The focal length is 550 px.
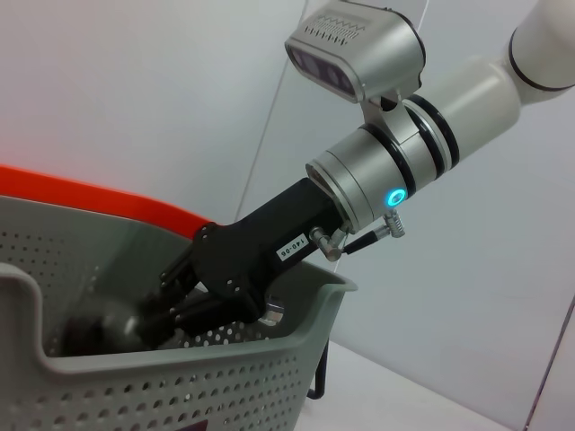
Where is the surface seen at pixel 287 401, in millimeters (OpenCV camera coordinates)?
(3, 125, 376)

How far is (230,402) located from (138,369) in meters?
0.088

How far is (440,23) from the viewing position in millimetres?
1000

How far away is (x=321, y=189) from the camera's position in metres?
0.376

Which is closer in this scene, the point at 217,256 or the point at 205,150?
the point at 217,256

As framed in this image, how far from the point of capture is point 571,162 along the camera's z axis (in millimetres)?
883

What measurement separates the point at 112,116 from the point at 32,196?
0.359 ft

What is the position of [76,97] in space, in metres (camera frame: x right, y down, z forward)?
(-0.178, -0.106, 0.479)

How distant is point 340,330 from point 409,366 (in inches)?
5.54

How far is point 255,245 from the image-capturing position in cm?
37.2

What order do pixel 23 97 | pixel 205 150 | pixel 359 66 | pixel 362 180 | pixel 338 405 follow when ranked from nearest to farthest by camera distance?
pixel 359 66 < pixel 362 180 < pixel 23 97 < pixel 205 150 < pixel 338 405

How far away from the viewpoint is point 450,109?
35.8 cm

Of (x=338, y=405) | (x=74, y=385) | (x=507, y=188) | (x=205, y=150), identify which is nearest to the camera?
(x=74, y=385)

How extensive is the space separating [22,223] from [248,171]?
310mm

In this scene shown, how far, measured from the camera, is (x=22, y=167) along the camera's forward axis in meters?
0.457

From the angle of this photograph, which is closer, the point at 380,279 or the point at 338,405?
the point at 338,405

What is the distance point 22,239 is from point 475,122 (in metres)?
0.361

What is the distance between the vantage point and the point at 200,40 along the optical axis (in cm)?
57.3

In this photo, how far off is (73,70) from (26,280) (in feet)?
1.104

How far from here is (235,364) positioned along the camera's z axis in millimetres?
301

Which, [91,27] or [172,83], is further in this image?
[172,83]

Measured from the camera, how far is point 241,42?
0.620m

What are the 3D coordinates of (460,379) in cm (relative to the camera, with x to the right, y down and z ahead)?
(30.1, 27.1, 93.1)
